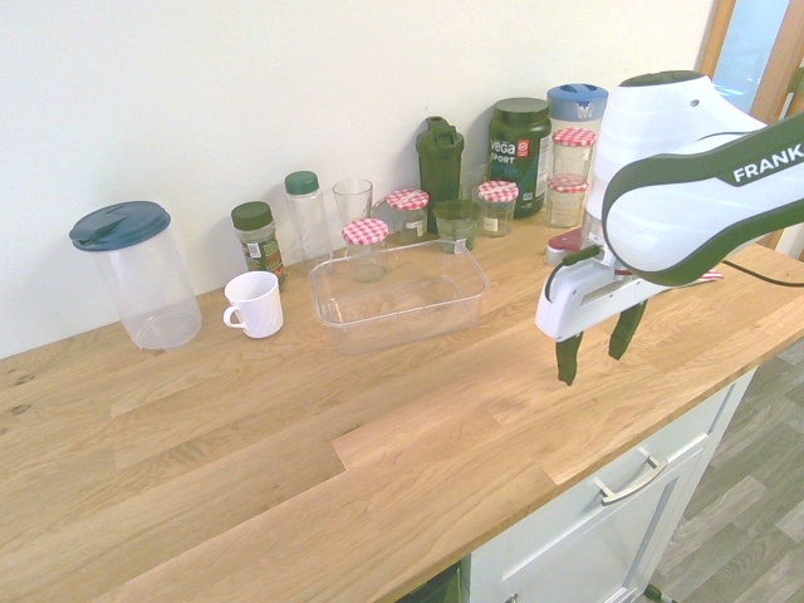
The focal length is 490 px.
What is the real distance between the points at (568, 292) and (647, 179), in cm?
16.2
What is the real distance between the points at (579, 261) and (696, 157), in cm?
18.0
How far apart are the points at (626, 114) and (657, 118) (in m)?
0.026
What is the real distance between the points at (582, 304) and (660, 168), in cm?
19.5
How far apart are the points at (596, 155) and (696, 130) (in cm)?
8.7
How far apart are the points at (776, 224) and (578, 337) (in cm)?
26.9
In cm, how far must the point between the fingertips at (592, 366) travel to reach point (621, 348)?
4.4
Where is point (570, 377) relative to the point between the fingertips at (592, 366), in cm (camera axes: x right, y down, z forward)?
-3.9, 0.9, -3.3
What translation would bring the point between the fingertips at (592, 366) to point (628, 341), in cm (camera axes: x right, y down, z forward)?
4.3, -3.3, -0.8
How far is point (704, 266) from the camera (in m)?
0.343
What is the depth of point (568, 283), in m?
0.490
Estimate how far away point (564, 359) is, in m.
0.587
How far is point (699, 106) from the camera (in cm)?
39.9
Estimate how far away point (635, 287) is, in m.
0.548
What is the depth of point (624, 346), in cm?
62.1
